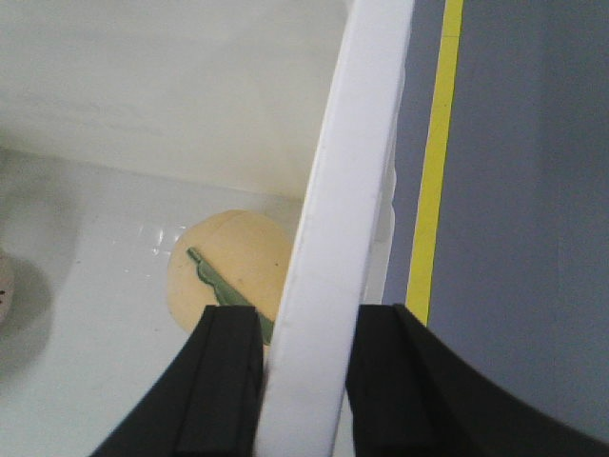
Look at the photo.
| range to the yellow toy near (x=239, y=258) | 11 in. |
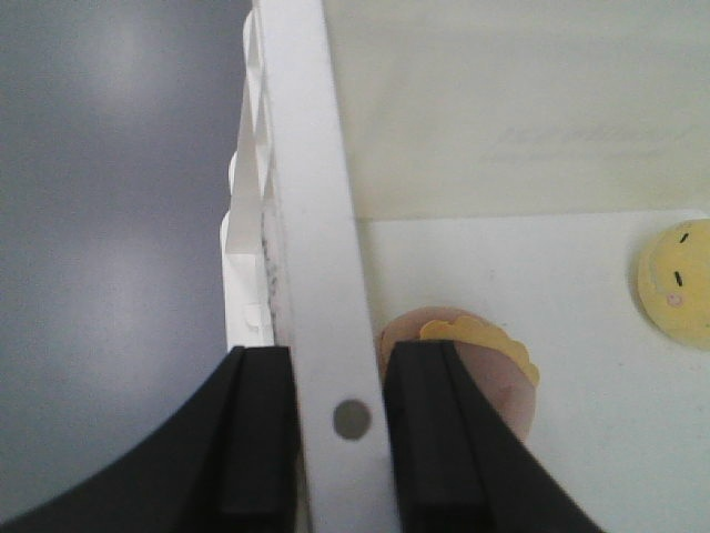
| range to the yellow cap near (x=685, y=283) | 14 in. |
